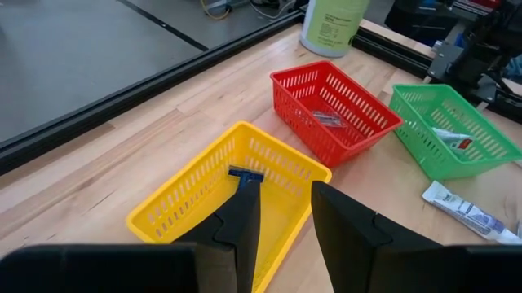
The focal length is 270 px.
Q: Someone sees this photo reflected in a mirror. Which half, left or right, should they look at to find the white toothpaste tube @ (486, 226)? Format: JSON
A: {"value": "left"}
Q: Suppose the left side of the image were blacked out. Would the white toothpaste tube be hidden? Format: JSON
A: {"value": "no"}
